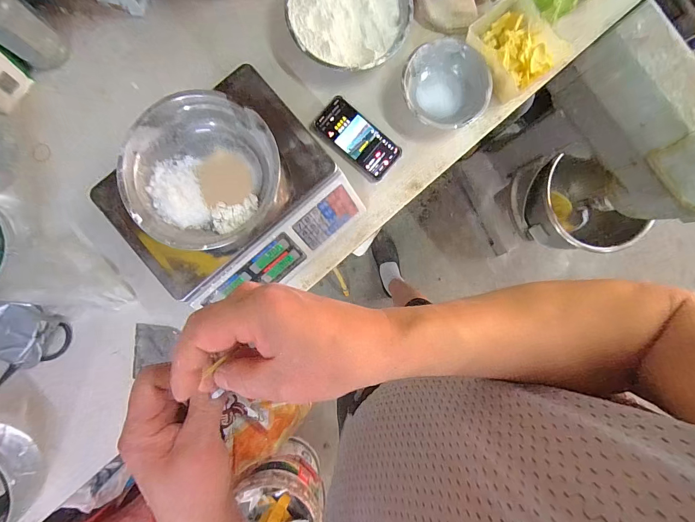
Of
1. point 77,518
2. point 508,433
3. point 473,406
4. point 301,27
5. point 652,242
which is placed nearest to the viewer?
point 508,433

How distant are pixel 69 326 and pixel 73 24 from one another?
0.57 metres

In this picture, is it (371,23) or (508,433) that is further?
(371,23)

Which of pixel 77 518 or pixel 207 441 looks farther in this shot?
pixel 77 518

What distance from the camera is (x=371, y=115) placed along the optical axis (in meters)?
0.68

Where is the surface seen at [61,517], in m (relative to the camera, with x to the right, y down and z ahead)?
(-0.808, 0.723, 0.990)

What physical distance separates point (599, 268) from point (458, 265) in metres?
0.59

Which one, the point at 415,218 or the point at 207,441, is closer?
the point at 207,441

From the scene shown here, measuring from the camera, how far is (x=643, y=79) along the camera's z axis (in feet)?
2.27

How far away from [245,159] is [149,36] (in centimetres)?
36.9

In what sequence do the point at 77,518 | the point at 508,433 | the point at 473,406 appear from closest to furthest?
the point at 508,433
the point at 473,406
the point at 77,518

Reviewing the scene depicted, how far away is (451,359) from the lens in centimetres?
23.7

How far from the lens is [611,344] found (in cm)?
24.2

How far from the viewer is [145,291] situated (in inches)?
26.84

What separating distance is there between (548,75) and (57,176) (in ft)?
3.14

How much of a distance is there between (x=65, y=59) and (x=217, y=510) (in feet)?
2.69

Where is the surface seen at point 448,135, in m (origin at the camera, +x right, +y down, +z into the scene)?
(0.197, -0.245, 0.683)

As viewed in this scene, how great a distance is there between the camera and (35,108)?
26.33 inches

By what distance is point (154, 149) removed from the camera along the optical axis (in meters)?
0.53

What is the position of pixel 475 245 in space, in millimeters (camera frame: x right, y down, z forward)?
(557, -65, 1522)

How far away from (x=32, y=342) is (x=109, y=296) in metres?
0.15

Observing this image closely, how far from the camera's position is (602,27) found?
68.3 cm

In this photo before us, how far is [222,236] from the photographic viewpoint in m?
0.51
